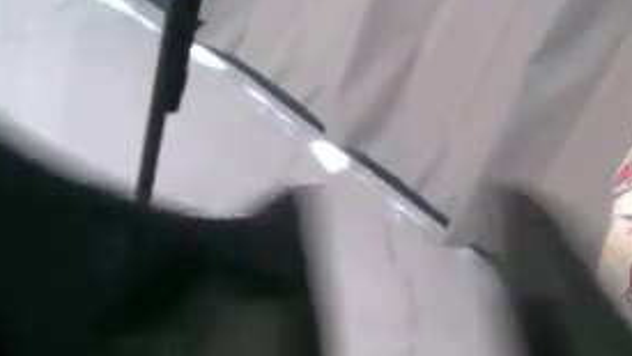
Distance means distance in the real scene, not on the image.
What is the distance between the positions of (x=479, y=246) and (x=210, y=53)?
2.969ft

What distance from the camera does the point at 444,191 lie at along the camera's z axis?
1798 millimetres

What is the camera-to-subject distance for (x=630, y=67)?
1442 millimetres

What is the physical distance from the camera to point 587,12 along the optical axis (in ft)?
4.76

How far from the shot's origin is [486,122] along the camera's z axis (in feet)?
5.47

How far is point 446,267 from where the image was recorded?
67.04 inches

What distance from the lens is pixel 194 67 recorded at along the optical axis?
6.593ft

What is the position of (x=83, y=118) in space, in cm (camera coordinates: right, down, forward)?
(-52.6, -13.4, 171.9)

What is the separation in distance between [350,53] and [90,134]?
63.6cm

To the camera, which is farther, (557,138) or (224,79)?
(224,79)

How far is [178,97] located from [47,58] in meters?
0.95

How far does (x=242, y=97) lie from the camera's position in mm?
1981

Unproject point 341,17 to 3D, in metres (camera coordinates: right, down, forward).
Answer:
(0.062, -0.384, 1.808)

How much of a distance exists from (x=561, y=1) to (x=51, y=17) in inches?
50.45

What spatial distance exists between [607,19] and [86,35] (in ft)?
4.19

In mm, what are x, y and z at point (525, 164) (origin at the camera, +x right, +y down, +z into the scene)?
(464, -30, 1641)

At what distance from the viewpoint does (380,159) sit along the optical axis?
1888 mm

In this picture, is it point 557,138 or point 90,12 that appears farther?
point 90,12

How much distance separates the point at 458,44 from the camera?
1.64m

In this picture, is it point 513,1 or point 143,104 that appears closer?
point 513,1

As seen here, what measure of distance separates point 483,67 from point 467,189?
11.04 inches
